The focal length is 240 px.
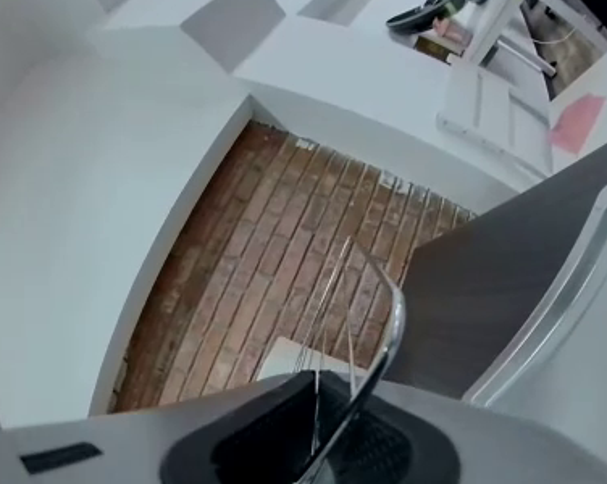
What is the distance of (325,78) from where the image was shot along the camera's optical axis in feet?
2.14

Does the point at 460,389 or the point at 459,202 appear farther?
the point at 459,202

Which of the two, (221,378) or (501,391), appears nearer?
(501,391)

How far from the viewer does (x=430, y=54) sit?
35.61 inches

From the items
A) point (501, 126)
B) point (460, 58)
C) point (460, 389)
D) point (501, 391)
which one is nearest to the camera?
point (501, 391)

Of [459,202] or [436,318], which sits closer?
[436,318]

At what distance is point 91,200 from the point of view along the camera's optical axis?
2.015 ft

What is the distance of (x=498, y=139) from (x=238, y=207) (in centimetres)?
81.5

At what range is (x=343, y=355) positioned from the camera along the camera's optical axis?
637 millimetres

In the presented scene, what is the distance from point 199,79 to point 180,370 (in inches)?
36.30

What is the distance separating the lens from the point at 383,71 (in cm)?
66.2

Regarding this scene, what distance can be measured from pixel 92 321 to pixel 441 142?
1069 millimetres

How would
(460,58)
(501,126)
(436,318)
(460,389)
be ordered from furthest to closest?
(460,58) → (501,126) → (436,318) → (460,389)

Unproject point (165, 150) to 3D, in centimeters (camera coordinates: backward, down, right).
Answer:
(-65.6, -27.3, -41.0)

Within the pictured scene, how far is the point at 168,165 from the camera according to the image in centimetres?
64.2

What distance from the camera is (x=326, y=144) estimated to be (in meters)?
0.80

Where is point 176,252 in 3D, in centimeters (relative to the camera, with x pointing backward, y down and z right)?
(-71.5, 3.0, -39.5)

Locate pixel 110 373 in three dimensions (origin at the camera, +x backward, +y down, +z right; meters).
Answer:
(-0.537, 0.365, -0.552)

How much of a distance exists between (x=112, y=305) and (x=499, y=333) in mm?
812

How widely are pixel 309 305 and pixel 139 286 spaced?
0.47 meters

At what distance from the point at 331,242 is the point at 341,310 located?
0.20m

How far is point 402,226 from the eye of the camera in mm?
739

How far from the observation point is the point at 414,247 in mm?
721
